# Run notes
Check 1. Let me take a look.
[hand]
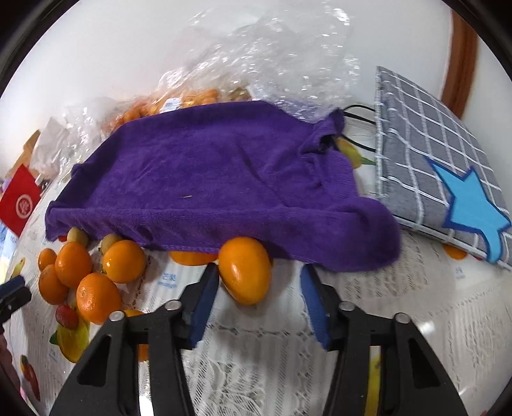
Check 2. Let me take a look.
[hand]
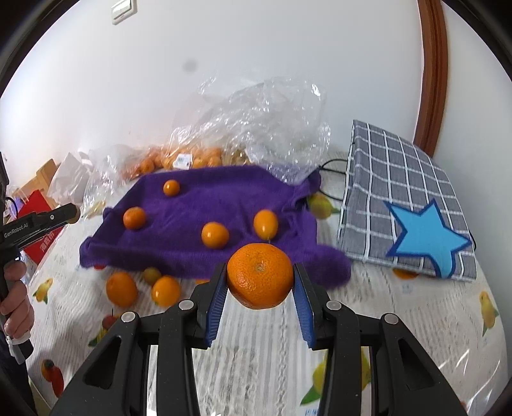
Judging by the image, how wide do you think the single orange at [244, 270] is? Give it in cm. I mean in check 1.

approx. 3.1 cm

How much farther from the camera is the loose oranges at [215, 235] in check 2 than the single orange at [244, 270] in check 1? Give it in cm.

13.0 cm

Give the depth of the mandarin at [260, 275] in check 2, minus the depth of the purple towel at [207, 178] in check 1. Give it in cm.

-8.7 cm

